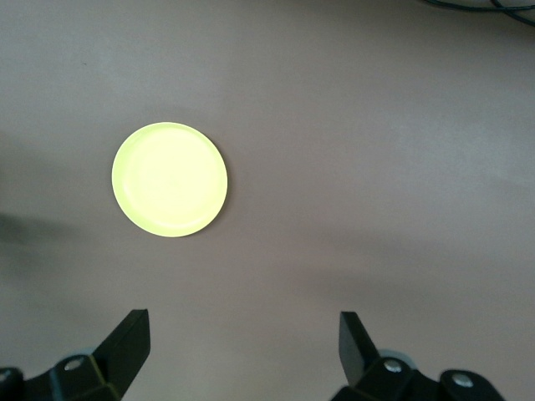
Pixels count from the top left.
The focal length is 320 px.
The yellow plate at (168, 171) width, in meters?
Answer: 0.18
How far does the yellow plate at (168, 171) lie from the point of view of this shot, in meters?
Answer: 0.52
